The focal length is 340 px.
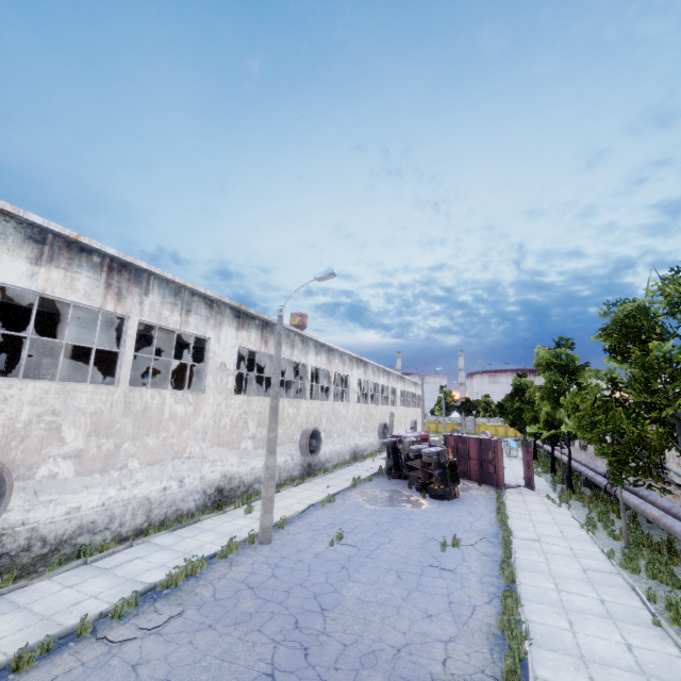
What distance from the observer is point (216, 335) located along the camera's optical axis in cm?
1677

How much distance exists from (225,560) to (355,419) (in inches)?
906

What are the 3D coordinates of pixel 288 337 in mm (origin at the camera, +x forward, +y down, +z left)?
(22859, -179, 3465)

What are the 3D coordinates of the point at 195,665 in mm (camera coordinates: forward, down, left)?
(6488, 6194, 2768)

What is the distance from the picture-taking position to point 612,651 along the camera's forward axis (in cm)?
724

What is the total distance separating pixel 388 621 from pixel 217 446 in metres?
11.1

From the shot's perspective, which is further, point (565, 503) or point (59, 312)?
point (565, 503)

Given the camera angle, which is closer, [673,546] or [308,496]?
[673,546]

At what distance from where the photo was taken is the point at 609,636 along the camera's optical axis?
773 centimetres

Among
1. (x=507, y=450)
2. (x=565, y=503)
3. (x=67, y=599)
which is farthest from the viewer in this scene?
(x=507, y=450)

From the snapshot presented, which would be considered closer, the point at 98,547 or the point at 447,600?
the point at 447,600

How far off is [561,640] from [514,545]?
18.9ft

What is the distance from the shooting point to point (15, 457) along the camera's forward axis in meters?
9.50

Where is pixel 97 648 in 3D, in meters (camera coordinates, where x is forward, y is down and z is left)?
(6.86, 6.20, 4.90)

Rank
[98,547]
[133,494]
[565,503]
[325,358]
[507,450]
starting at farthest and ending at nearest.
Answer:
[507,450] > [325,358] > [565,503] > [133,494] > [98,547]

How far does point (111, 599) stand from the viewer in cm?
856

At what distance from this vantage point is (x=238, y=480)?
58.1 ft

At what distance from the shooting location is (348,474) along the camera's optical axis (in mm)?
26062

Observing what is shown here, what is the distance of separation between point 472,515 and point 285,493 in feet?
33.1

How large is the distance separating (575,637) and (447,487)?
11668 millimetres

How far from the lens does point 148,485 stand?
13.1 meters

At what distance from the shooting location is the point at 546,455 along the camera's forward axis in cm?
3875

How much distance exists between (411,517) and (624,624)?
857 cm
